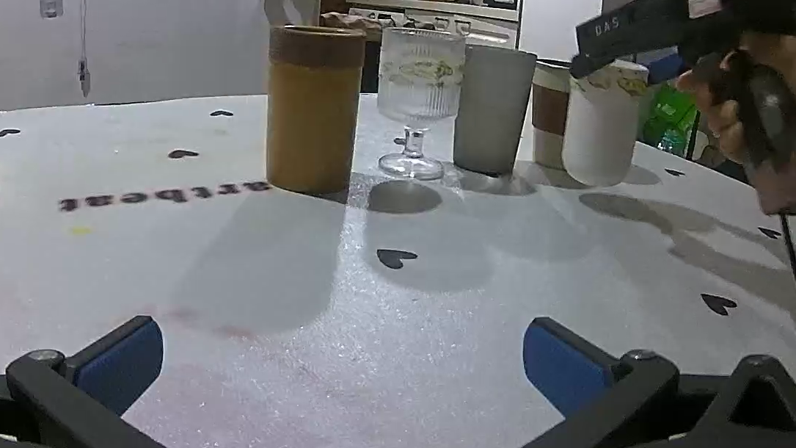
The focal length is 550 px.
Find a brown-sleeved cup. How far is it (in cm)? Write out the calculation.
Pixel: (313, 93)
Opposite edges: (267, 108), (356, 112)
Span in pixels = √((356 − 267)² + (112 − 108)²) = 89 px
Physical span ≈ 6.6 cm
Distance = focal length × physical span ÷ span in pixels = 550 × 6.6 ÷ 89 = 40.8 cm
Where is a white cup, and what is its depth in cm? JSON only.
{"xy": [602, 100], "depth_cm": 37.2}
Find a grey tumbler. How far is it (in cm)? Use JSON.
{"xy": [497, 84], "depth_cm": 46.1}
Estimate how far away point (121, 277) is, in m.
0.271
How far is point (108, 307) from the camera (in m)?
0.242
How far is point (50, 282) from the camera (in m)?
0.255
